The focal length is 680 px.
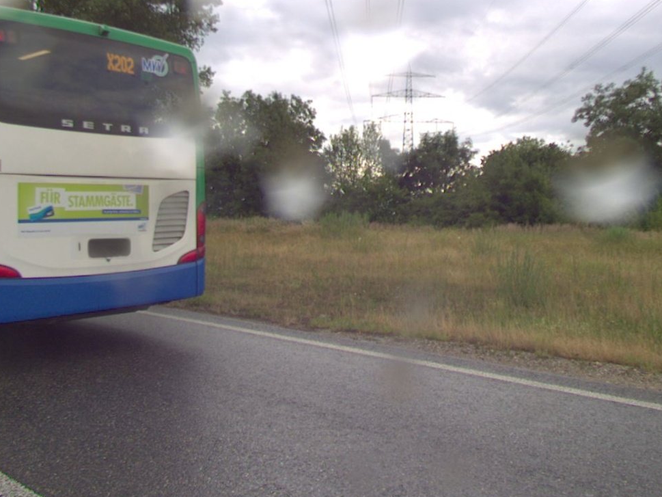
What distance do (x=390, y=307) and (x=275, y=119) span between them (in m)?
5.31

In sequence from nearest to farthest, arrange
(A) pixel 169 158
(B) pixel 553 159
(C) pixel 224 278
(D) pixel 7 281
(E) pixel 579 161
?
(D) pixel 7 281 < (A) pixel 169 158 < (C) pixel 224 278 < (E) pixel 579 161 < (B) pixel 553 159

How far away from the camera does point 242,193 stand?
20.2ft

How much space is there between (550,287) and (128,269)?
9509 mm

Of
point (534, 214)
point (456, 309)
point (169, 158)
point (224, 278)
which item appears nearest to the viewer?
point (169, 158)

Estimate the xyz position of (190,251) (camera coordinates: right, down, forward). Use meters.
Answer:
(-1.15, 0.01, 5.67)

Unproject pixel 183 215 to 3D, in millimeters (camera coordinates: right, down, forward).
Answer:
(-1212, -275, 5650)

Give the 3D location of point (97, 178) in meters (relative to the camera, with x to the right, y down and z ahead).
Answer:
(-1.72, -0.50, 5.04)

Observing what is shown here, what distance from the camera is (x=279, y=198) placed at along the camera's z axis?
653cm

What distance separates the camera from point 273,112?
20.9 feet

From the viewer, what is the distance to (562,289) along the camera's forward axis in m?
13.6

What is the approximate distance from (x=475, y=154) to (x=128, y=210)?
52.3 meters

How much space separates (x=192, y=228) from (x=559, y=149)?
178 feet

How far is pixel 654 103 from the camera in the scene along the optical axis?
39.2 metres

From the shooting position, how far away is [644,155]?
38.7 meters

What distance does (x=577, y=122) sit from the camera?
132ft

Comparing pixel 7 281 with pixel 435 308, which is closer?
pixel 7 281

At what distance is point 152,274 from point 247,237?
1.08 metres

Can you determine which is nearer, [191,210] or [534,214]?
[191,210]

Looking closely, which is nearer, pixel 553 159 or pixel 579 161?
pixel 579 161

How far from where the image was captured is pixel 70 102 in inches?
192

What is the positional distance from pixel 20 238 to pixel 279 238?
2.36m

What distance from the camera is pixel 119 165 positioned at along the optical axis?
17.0 feet
